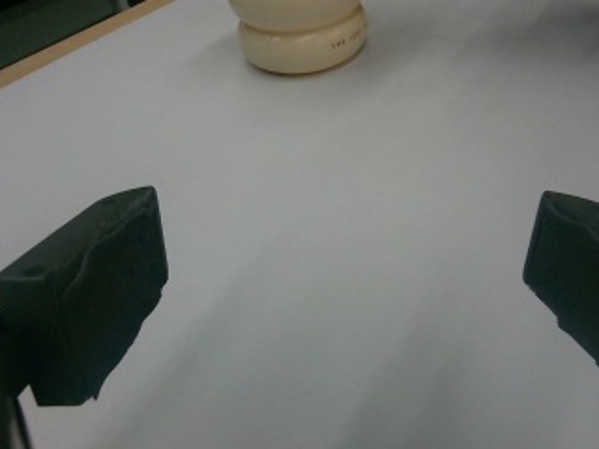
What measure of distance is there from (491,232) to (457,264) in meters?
0.03

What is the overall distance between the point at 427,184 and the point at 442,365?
102mm

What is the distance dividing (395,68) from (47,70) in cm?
32.0

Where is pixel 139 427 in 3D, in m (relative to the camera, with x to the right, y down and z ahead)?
(-0.060, 0.076, 0.153)

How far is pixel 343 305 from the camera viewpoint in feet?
0.57

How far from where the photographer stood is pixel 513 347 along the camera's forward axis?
0.15 m

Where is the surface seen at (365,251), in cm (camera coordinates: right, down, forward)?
(3.2, 1.3, 19.3)

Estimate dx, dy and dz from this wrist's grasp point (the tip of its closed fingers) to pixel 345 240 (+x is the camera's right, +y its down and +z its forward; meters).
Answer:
(0.008, 0.006, 0.089)

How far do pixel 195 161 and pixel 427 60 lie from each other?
0.623ft

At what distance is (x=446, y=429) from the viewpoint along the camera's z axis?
5.38 inches

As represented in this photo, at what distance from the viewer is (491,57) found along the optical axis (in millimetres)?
298

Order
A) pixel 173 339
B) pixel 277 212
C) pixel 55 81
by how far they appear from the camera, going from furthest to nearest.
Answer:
pixel 55 81
pixel 277 212
pixel 173 339

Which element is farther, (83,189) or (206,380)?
(83,189)

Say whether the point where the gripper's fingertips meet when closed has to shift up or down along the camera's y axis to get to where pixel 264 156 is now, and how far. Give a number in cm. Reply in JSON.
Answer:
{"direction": "up", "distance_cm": 4.4}

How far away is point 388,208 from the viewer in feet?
0.69

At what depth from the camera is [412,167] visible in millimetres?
228

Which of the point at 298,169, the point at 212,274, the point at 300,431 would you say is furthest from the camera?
the point at 298,169

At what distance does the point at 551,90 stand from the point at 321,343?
229 mm

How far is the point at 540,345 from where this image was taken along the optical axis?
0.15 metres

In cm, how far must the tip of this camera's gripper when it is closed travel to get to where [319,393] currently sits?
7.4

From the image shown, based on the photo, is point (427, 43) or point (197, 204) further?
point (427, 43)

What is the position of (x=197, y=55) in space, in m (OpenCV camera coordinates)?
(-0.090, -0.151, 0.365)

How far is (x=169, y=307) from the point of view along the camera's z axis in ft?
0.62

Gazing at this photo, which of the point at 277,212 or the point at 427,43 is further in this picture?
the point at 427,43

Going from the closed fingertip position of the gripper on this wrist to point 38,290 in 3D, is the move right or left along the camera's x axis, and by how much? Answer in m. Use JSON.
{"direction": "left", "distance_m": 0.054}

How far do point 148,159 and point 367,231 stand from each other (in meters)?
0.15

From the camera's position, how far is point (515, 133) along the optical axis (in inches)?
9.27
